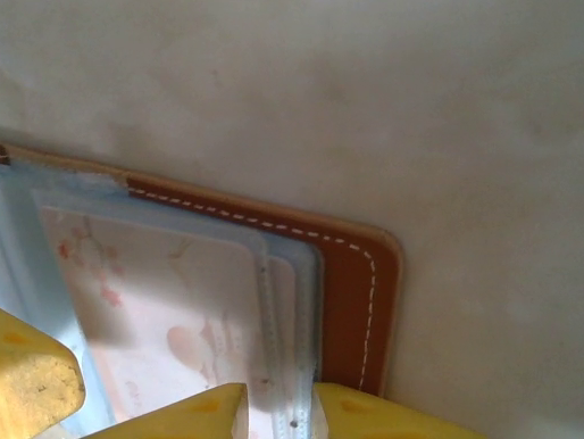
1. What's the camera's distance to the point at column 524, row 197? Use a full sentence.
In camera coordinates, the point at column 524, row 197 has a depth of 6 cm.
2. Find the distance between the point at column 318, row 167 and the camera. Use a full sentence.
Along the camera's viewing axis, the point at column 318, row 167 is 7 cm out.
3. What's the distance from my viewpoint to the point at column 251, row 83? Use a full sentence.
From the look of it, the point at column 251, row 83 is 7 cm from the camera.
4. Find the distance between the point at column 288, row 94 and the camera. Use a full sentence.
The point at column 288, row 94 lies at roughly 7 cm from the camera.
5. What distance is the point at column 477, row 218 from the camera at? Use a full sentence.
The estimated depth of the point at column 477, row 218 from the camera is 6 cm.
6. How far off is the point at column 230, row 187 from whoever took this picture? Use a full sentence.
The point at column 230, row 187 appears at a camera distance of 8 cm.
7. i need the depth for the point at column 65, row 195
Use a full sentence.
In this image, the depth of the point at column 65, row 195 is roughly 10 cm.
